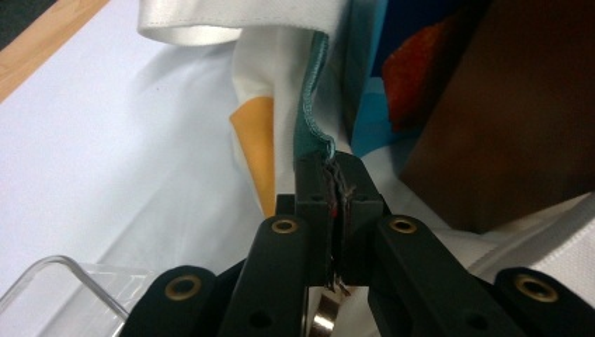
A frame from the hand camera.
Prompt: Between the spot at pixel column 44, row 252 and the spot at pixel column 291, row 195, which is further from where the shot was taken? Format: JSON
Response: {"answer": "spot at pixel column 44, row 252"}

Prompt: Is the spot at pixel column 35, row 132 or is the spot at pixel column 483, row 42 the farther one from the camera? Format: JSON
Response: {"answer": "spot at pixel column 35, row 132"}

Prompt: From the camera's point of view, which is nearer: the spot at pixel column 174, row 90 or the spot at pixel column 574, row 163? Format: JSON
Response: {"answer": "spot at pixel column 574, row 163"}

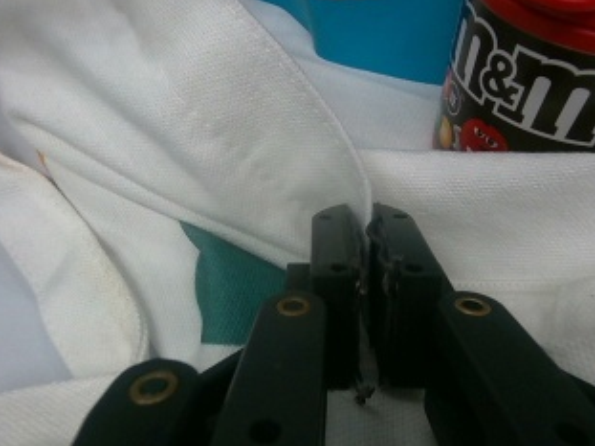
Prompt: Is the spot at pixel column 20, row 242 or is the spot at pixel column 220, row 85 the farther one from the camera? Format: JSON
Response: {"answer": "spot at pixel column 20, row 242"}

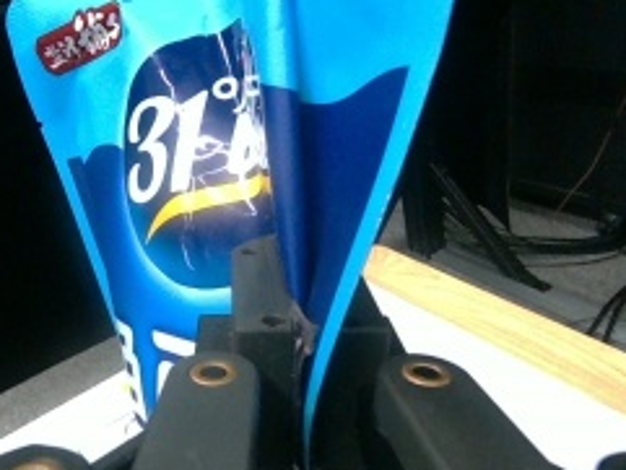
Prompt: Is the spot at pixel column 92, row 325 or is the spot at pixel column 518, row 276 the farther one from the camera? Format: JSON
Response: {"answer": "spot at pixel column 518, row 276"}

